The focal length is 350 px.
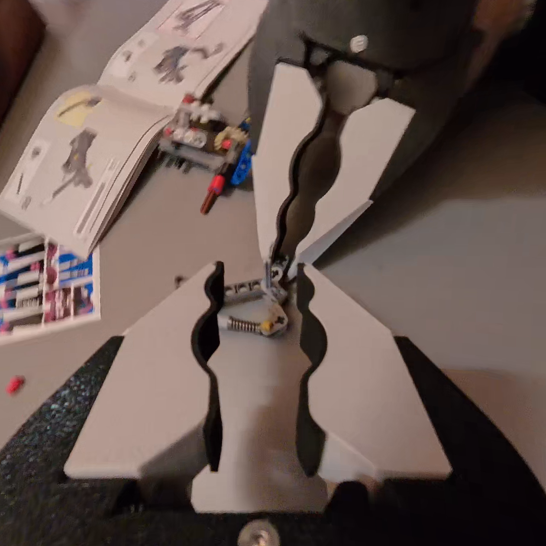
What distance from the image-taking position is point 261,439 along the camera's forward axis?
6.79 inches

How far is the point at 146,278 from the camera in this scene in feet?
0.731

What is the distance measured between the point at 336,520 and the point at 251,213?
19.9 centimetres

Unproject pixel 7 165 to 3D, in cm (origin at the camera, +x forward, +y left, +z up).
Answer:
(28.4, 21.7, 8.5)

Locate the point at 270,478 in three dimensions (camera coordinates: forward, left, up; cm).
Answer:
(16.4, 0.2, -10.3)

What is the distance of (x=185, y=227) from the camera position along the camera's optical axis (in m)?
0.235

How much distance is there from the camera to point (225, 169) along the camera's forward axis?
22.6 centimetres

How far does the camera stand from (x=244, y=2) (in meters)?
0.325

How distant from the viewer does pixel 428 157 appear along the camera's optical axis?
23.2cm

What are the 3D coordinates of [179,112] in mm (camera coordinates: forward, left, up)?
(255, 68, 111)

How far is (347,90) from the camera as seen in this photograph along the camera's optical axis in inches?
7.33

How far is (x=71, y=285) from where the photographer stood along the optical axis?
228 mm

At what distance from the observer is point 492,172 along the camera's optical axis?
8.71 inches
